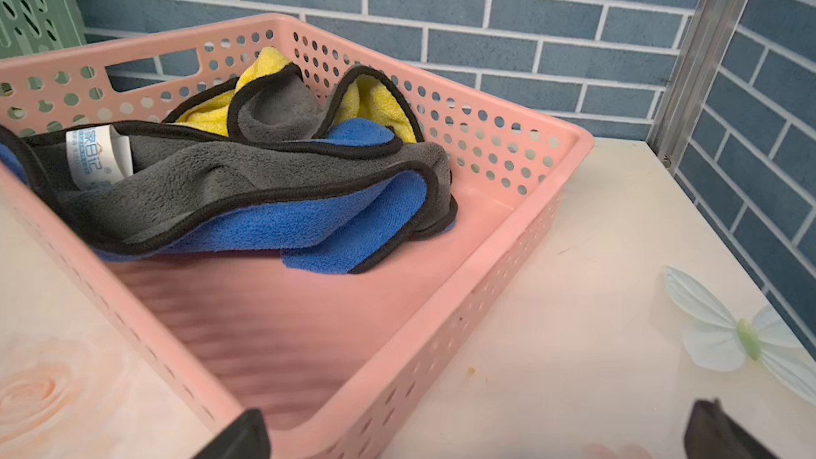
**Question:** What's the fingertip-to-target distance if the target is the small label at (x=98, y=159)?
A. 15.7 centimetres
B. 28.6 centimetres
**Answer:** B.

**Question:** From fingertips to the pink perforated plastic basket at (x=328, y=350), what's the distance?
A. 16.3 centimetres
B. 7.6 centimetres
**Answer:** A.

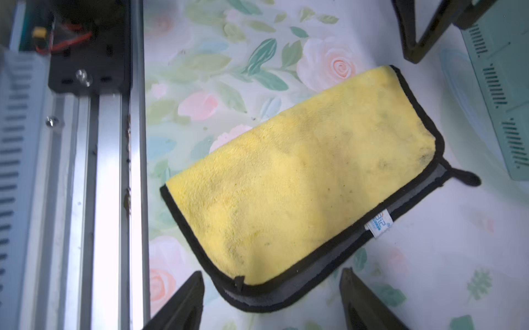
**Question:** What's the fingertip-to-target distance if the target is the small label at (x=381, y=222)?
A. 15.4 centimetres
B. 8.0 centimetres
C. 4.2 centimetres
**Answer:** A.

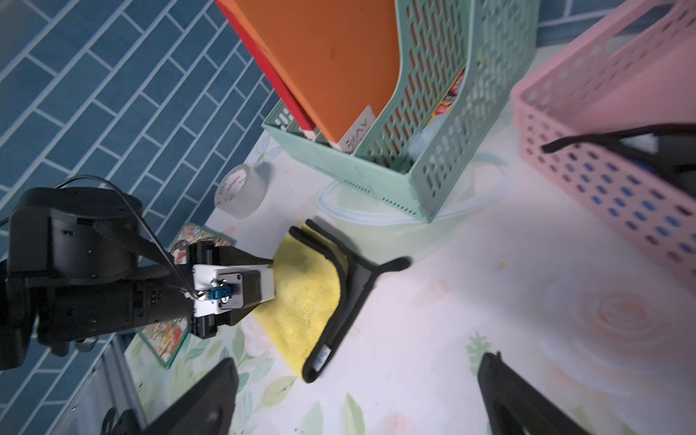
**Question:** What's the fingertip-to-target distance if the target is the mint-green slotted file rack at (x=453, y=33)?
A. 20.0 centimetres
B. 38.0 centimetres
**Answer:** B.

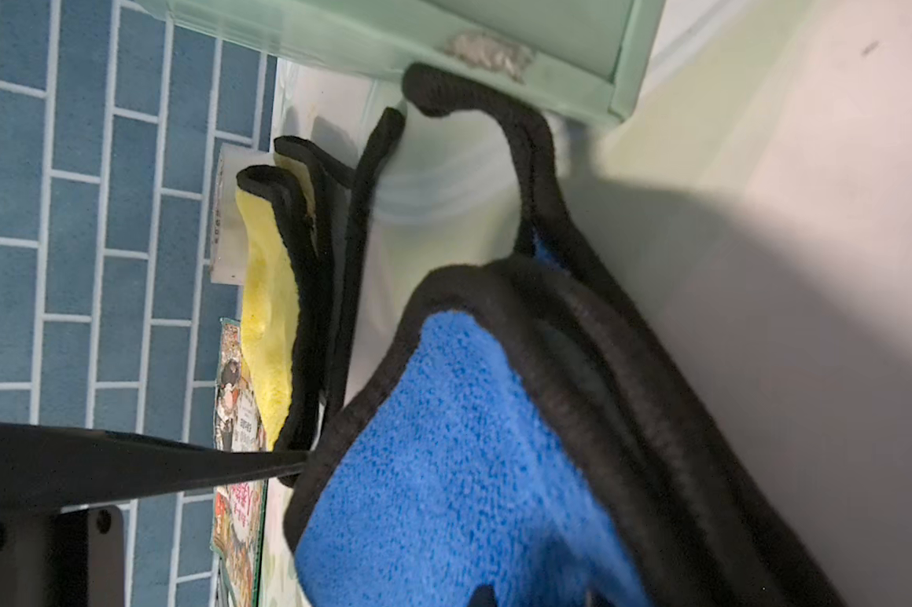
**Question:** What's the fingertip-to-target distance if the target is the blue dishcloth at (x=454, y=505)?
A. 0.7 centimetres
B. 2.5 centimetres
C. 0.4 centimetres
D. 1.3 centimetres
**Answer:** B.

